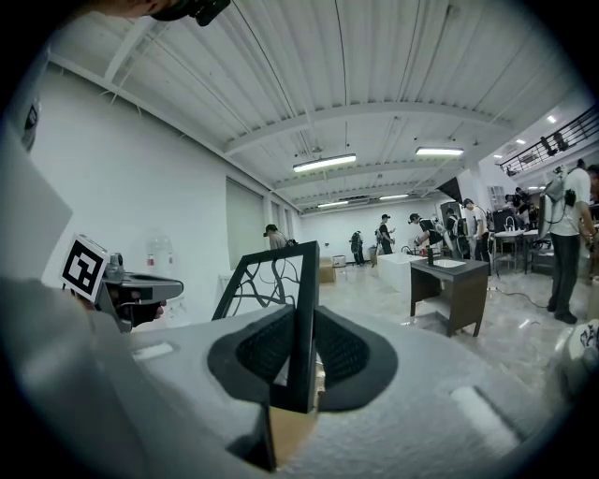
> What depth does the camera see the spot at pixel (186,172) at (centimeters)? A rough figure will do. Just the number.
149
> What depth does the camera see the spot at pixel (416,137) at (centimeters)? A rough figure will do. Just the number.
202
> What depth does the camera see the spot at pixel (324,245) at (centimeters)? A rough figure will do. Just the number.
508
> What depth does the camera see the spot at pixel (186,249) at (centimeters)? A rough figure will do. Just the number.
144
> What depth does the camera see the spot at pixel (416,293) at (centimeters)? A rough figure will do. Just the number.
149
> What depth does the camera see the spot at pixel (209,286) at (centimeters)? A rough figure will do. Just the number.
168
